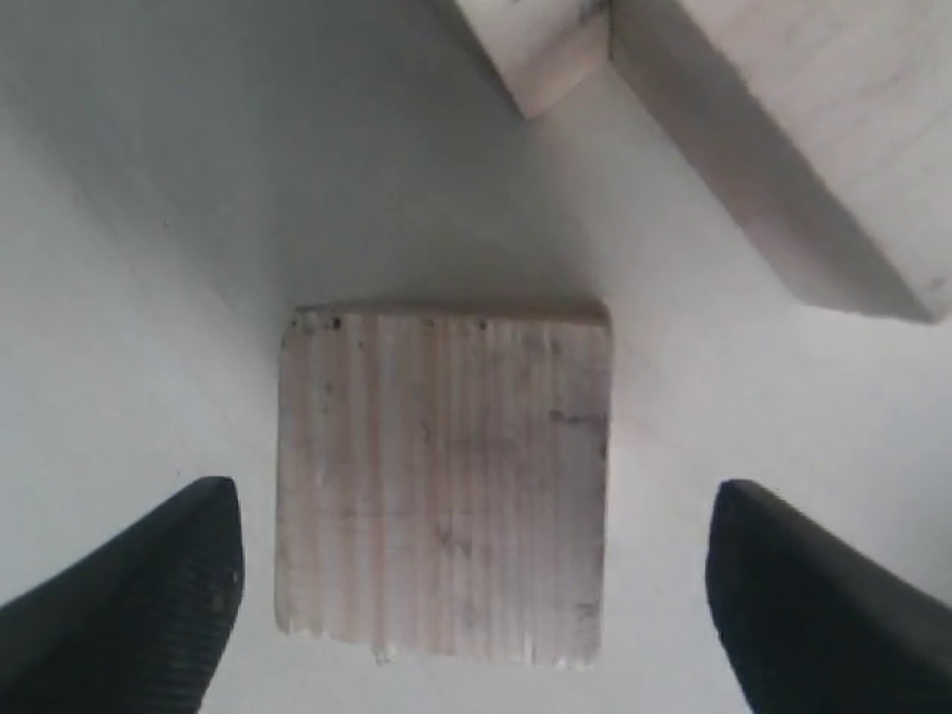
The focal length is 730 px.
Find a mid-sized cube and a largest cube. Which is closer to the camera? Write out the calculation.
Mid-sized cube: pixel (444, 484), depth ≈ 10.6 cm
Largest cube: pixel (803, 133), depth ≈ 8.3 cm
Compare the depths: 8.3 < 10.6
Closer: largest cube
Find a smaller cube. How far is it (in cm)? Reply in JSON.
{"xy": [537, 45], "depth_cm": 10.7}
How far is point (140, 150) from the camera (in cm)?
16.5
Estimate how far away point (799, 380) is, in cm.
14.2
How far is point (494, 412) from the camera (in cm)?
10.4
